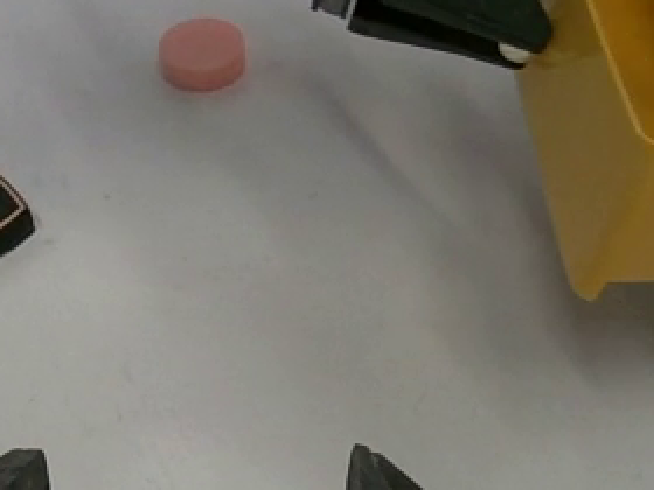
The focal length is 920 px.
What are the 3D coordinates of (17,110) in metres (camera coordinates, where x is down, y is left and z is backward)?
(-0.085, 0.196, -0.578)

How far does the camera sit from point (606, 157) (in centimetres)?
34.4

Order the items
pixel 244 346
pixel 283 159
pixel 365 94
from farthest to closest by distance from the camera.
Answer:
pixel 365 94
pixel 283 159
pixel 244 346

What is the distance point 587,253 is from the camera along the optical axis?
359 mm

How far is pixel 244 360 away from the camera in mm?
456

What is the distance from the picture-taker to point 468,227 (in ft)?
1.71

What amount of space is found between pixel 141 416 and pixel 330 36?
1.028ft

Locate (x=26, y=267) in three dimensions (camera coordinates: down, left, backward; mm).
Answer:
(12, 165, -492)

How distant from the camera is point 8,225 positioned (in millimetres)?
491

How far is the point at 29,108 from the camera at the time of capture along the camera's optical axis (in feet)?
1.90

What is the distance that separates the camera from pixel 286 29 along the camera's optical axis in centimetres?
63.9

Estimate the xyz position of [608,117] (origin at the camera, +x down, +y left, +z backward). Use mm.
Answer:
(-44, -98, -343)

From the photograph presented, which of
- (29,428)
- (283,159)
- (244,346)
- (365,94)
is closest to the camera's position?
(29,428)

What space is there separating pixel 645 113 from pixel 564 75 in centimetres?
7.1

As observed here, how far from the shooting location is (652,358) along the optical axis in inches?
18.39

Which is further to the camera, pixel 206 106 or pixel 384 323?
pixel 206 106

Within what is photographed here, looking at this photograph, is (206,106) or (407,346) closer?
(407,346)

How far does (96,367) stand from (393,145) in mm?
226

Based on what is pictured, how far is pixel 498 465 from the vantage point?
0.42 metres

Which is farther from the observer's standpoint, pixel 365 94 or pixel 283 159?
pixel 365 94

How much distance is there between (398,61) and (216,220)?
178 millimetres

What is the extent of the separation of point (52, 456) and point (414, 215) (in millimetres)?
239

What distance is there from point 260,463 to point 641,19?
28.5 cm
